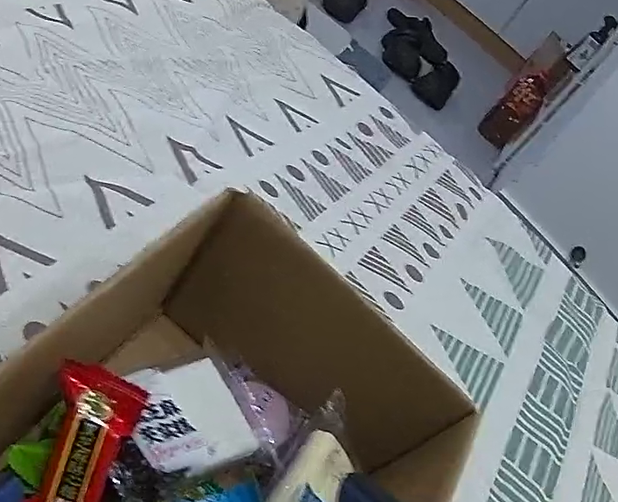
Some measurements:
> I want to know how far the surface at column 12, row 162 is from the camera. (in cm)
Looks like 34.3cm.
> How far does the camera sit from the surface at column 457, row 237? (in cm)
Looks like 56.1cm.
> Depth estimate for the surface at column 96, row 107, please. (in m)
The surface at column 96, row 107 sits about 0.414m away.
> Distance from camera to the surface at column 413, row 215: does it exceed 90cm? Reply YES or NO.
NO.
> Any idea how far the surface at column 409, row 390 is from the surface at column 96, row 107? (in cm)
My estimate is 28.1cm.
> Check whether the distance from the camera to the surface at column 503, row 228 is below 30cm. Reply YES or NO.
NO.
